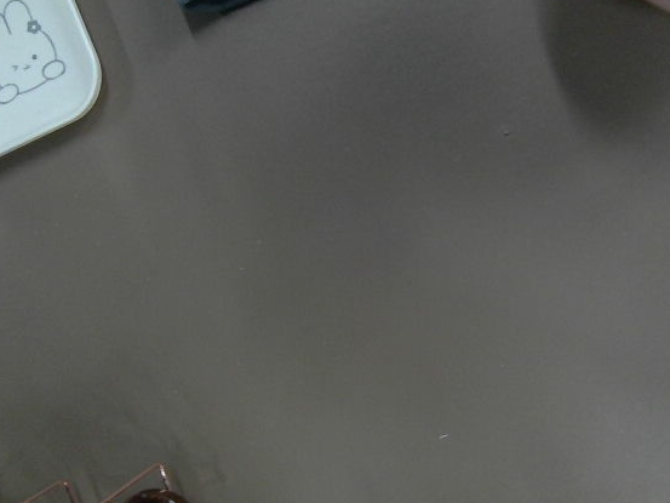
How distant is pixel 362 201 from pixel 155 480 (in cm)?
26.3

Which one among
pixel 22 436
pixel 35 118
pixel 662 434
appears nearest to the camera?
pixel 662 434

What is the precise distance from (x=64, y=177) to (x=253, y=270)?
15.7cm

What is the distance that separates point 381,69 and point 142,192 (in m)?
0.189

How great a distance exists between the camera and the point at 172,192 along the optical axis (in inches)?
15.77

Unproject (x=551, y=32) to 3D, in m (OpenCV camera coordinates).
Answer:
(0.135, -0.136, 0.340)

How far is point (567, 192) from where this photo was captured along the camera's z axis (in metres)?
0.350

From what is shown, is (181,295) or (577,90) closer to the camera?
(577,90)

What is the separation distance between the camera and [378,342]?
386 mm

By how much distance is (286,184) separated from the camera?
1.260 feet

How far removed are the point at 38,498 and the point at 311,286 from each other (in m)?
0.283

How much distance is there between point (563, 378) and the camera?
364 mm

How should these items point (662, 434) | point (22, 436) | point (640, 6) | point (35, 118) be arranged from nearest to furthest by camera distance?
point (640, 6) < point (662, 434) < point (35, 118) < point (22, 436)

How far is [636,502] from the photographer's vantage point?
36.4 centimetres

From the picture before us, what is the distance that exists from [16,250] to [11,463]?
17.1 cm

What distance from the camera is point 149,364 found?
1.379 feet

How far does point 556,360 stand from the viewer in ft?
1.194

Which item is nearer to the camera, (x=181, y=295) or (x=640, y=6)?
(x=640, y=6)

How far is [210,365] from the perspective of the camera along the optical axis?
0.411 meters

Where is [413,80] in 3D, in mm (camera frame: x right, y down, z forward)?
(51, -111, 360)

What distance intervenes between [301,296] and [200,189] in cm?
10.3

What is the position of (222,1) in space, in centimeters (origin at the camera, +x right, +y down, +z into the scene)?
(-7.5, -16.6, 37.0)
